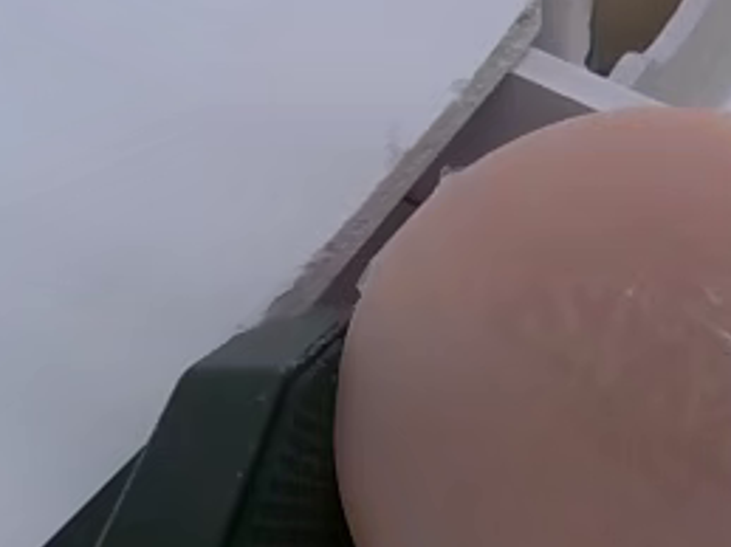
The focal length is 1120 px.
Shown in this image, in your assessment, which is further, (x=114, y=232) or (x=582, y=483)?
(x=114, y=232)

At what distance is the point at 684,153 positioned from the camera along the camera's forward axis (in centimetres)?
9.2

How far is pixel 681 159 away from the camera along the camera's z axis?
0.302 feet

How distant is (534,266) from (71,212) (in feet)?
0.189

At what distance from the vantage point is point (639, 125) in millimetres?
95

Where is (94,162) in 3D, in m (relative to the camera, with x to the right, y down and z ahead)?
(-0.030, -0.013, 0.130)

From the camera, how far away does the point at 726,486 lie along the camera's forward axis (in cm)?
8.2

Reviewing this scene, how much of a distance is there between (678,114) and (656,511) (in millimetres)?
36

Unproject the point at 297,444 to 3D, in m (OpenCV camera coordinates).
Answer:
(-0.005, 0.013, 0.085)

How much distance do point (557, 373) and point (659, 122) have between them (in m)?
0.025

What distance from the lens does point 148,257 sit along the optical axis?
12.0cm

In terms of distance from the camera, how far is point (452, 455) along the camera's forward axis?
87mm

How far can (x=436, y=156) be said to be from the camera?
5.04 inches

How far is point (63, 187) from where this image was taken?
0.422ft

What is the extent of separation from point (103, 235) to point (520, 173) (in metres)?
0.049

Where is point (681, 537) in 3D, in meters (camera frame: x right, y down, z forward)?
(0.024, 0.020, 0.082)

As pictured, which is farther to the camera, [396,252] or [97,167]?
[97,167]

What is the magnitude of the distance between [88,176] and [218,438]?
5.8 cm

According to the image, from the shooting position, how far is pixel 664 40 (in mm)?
206

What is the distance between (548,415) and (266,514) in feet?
0.077

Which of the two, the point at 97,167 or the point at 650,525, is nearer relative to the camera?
the point at 650,525
